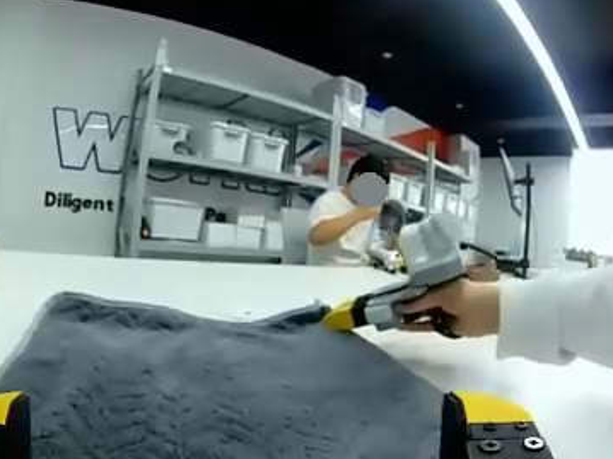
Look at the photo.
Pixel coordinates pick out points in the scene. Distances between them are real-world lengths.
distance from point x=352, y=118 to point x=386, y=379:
123.3 in
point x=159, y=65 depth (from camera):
77.1 in
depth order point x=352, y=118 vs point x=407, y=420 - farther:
Point x=352, y=118
